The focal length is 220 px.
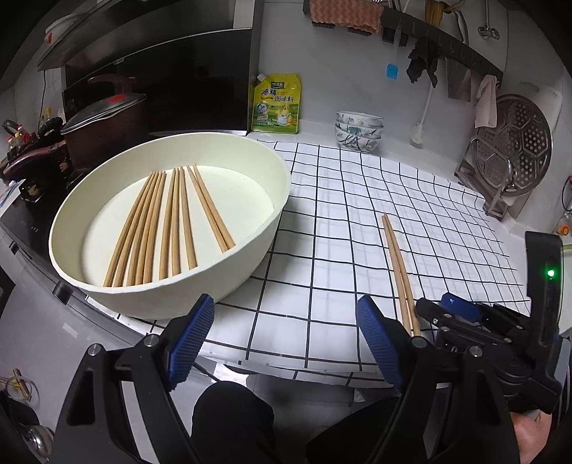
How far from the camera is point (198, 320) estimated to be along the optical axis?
90mm

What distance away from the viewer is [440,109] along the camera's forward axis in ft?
1.41

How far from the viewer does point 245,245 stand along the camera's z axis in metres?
0.14

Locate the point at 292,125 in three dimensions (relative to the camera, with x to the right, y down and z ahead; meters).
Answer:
(0.018, -0.309, 0.533)

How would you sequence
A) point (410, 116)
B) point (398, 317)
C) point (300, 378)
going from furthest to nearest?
point (410, 116) > point (398, 317) > point (300, 378)

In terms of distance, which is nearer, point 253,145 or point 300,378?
point 300,378

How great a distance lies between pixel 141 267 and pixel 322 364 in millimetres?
187

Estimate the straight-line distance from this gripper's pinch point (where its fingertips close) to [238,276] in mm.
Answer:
54

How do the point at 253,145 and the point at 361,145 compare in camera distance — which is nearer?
the point at 253,145

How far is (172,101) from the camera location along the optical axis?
465 millimetres

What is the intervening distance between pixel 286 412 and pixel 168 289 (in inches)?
32.28

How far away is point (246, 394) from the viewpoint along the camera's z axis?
1.085 ft

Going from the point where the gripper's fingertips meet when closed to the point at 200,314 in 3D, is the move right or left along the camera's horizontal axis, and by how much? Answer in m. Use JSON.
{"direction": "left", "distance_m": 0.040}

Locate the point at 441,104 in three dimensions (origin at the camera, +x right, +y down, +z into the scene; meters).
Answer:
(0.449, -0.389, 0.419)

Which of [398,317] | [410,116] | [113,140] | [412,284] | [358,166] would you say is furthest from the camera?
[410,116]

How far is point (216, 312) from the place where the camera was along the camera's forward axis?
18.2 cm

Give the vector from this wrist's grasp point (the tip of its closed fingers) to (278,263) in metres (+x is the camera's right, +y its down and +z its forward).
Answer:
(-0.008, -0.009, 0.106)

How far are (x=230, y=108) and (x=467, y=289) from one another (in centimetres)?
62.5

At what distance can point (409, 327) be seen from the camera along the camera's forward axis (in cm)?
18.6

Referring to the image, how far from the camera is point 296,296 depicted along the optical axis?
8.18 inches

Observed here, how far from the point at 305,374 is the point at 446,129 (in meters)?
0.72

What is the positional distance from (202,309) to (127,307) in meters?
0.08

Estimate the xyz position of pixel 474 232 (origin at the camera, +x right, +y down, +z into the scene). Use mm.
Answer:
(384, -15, 324)

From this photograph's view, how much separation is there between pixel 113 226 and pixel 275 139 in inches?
16.78

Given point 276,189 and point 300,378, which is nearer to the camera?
point 300,378

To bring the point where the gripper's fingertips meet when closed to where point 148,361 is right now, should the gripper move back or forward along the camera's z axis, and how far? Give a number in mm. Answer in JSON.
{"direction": "back", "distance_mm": 73}

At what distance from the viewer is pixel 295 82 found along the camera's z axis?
0.47 metres
